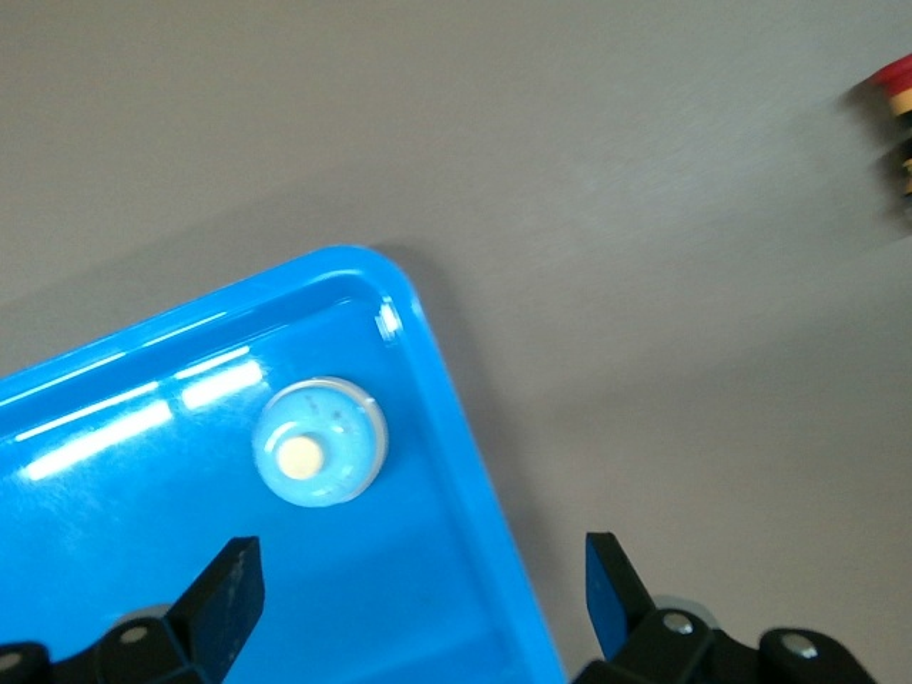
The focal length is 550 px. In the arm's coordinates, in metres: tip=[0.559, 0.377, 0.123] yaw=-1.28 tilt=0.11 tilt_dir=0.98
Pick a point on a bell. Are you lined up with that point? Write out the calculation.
Bell: at (319, 442)
Spot straight below the gripper: (449, 465)
Offset right in the image ≈ -0.059 m
Offset up in the image ≈ 0.013 m
Image right, in the arm's axes = (cos(yaw), sin(yaw)) = (cos(-1.28), sin(-1.28)) = (0.287, -0.958)
Image up, in the arm's axes = (-sin(yaw), cos(yaw)) = (0.958, 0.287)
Move = offset right × image right + offset up × image up = -0.059 × (0.287, -0.958) + 0.013 × (0.958, 0.287) = (-0.004, 0.060) m
Goal = tip + move = (0.559, 0.377) + (-0.004, 0.060) = (0.555, 0.437) m
Distance to move = √((-0.004)² + 0.060²) = 0.060 m
Lined up (within 0.02 m)? 0.060 ≥ 0.02, so no
